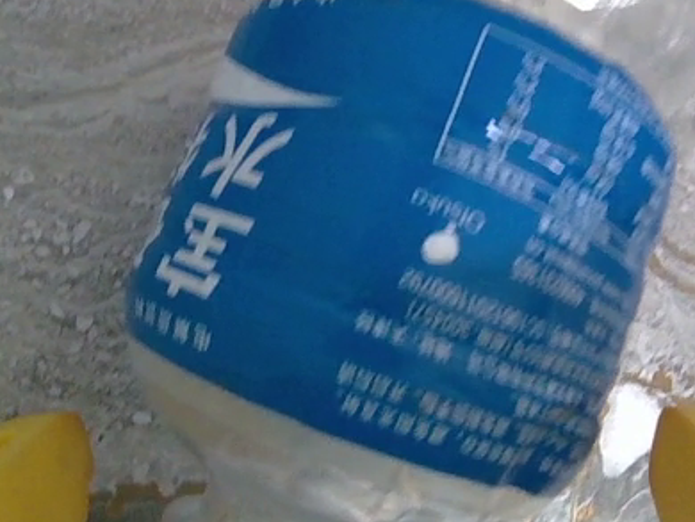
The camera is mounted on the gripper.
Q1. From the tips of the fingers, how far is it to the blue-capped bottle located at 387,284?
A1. 1.5 in

